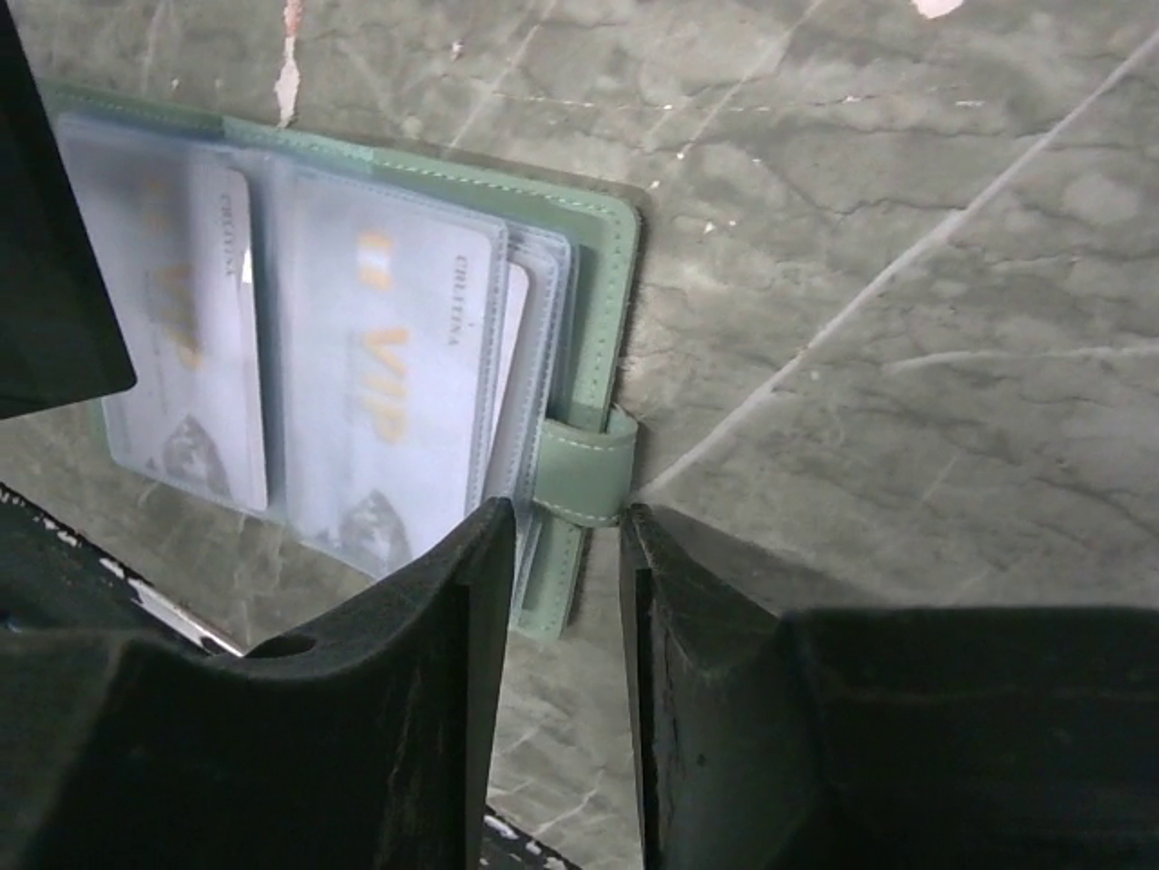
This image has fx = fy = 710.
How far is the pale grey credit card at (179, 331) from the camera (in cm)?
17.8
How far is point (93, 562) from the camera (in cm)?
24.7
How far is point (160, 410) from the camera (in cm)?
18.9
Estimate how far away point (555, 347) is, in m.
0.136
